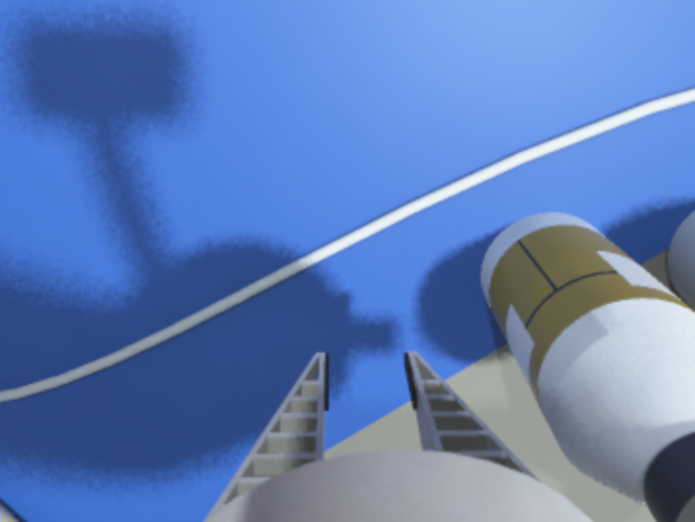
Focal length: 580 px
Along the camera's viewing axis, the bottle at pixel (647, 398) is 6 inches out.
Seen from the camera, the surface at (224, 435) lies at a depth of 11 inches.
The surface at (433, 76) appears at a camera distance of 9 inches.
